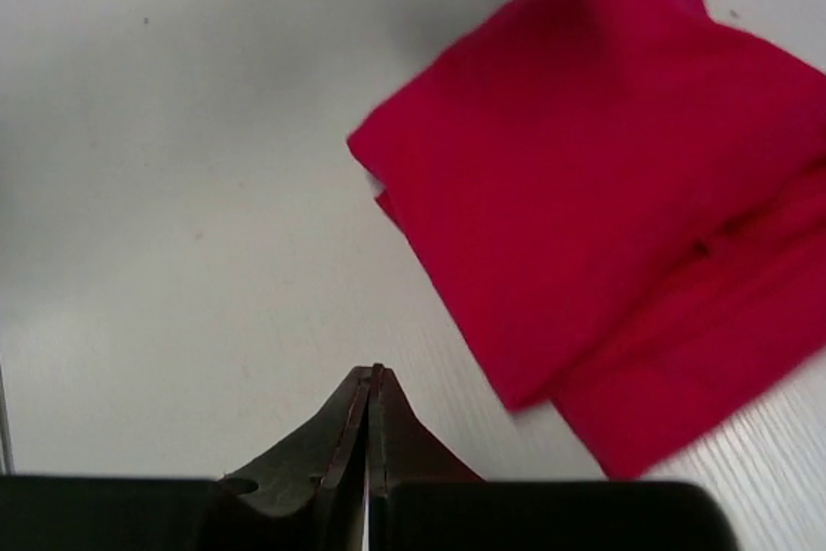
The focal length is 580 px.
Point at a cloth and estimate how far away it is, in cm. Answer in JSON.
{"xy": [629, 186], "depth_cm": 25.0}
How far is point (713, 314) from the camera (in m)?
0.230
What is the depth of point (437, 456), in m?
0.089
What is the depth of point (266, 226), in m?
0.368
